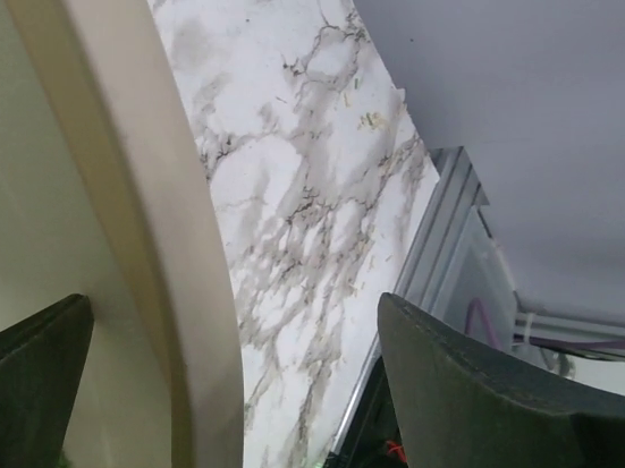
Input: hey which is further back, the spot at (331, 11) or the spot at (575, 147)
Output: Between the spot at (331, 11) and the spot at (575, 147), the object deeper in the scene is the spot at (575, 147).
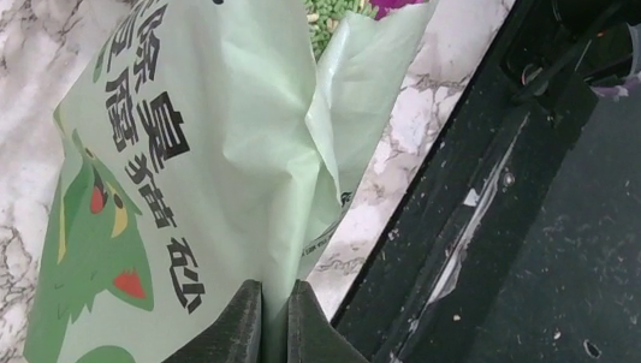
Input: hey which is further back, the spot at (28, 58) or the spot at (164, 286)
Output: Between the spot at (28, 58) and the spot at (164, 286), the object deeper in the scene is the spot at (28, 58).
